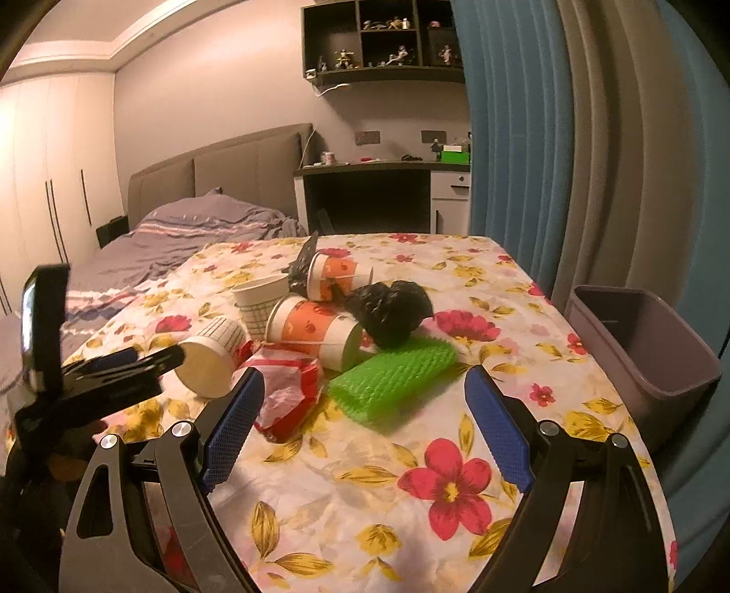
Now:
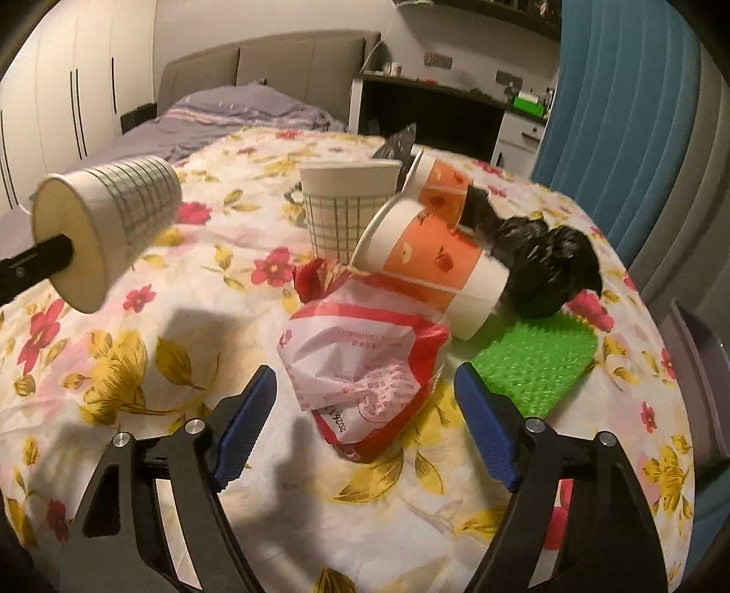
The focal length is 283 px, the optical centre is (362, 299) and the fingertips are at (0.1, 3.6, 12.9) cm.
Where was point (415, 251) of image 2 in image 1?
[294, 326]
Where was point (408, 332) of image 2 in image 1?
[296, 370]
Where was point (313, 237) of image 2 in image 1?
[247, 329]
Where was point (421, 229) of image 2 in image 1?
[298, 312]
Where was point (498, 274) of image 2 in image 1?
[347, 326]
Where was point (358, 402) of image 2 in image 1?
[265, 404]
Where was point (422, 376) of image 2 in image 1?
[310, 393]
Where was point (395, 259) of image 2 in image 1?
[285, 332]
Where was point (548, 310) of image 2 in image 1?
[397, 340]
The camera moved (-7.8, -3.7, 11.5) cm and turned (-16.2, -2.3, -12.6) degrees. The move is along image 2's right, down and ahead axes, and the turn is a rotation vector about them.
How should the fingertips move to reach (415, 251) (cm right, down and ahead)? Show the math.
Match in image 1: (294, 326)
Lens distortion: small
With the camera's turn undone = (294, 326) rotated by (16.2, 2.3, 12.6) degrees = (309, 231)
Shift in x = 309 − 415 = -106 px
Pixels from centre = 309 − 362 = -53 px
Depth = (focal length × move right − pixels from centre × move ahead) / shift = (283 × (-7.8) − (-53) × 11.5) / (-106) = (-2207.4 − (-609.5)) / (-106) = -1597.9 / (-106) = 15.1 cm
Right of the camera = (x − centre x) × depth / focal length = (415 − 362) × 15.1 / 283 = 2.8 cm
Down from the camera = (y − centre y) × depth / focal length = (251 − 299) × 15.1 / 283 = -2.6 cm
Offset = (right, down, depth) − fingertips = (2.8, -2.6, 15.1) − (0.1, 3.6, 12.9) = (2.7, -6.2, 2.2) cm
Between the fingers? no
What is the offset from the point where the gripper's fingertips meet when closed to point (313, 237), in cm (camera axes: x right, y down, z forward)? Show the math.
Match in image 1: (247, 329)
Lens distortion: too large to triangulate
Estimated depth ≈ 17.1 cm
Right of the camera = (x − centre x) × depth / focal length = (313 − 362) × 17.1 / 283 = -3.0 cm
Down from the camera = (y − centre y) × depth / focal length = (237 − 299) × 17.1 / 283 = -3.7 cm
Offset = (right, down, depth) − fingertips = (-3.0, -3.7, 17.1) − (0.1, 3.6, 12.9) = (-3.1, -7.3, 4.2) cm
Between the fingers? no
